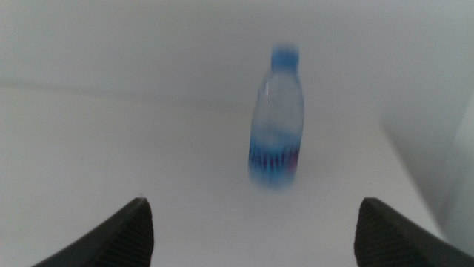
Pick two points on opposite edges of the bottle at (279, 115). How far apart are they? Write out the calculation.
Actual size ≈ 6.0 cm
Opposite edges: (253, 112), (303, 119)
Size in the image = √((303 − 253)² + (119 − 112)²) = 50 px
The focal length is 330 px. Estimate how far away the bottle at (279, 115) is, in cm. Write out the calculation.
Depth = focal length × actual size / size in the image = 330 × 6.0 / 50 = 39.6 cm
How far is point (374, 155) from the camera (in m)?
0.516
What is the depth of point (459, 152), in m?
0.595
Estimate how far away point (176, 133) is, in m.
0.532
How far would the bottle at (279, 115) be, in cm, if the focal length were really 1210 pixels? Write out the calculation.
Depth = focal length × actual size / size in the image = 1210 × 6.0 / 50 = 145.2 cm
